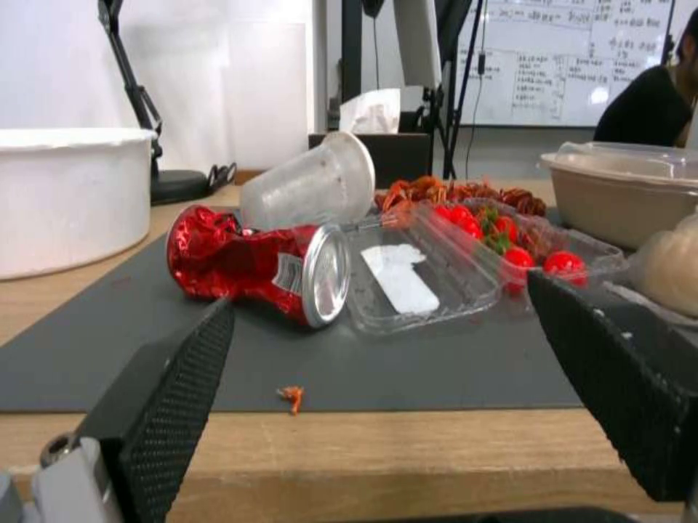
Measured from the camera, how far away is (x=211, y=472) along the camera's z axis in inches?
5.80

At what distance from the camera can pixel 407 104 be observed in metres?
2.449

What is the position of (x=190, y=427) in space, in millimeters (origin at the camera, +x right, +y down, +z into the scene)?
(-38, 30, 88)

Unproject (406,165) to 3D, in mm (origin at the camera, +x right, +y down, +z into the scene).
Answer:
(116, -142, 673)

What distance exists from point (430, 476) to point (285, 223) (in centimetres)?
25.3

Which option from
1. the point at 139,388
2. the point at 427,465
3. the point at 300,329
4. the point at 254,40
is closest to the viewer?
the point at 139,388

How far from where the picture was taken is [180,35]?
0.695 meters

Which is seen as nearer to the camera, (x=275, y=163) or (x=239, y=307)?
(x=239, y=307)

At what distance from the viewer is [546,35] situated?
2.277 m

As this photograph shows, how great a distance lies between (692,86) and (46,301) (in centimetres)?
204.0

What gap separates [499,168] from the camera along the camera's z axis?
2655 mm

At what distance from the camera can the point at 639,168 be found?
0.380 meters

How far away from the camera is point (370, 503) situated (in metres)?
0.147

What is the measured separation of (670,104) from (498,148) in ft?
3.981

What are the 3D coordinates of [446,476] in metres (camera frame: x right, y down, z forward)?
(0.042, 0.066, 0.146)

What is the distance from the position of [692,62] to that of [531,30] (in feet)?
3.443

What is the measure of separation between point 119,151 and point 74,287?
0.345ft

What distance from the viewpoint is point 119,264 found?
1.129ft

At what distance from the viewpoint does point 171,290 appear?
292 millimetres

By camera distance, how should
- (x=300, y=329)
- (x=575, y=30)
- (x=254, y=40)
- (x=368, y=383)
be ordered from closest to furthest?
(x=368, y=383), (x=300, y=329), (x=254, y=40), (x=575, y=30)

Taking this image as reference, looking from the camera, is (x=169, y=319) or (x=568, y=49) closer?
(x=169, y=319)

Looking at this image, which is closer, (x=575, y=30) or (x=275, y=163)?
(x=275, y=163)

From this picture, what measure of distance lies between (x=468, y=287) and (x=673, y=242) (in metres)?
0.155
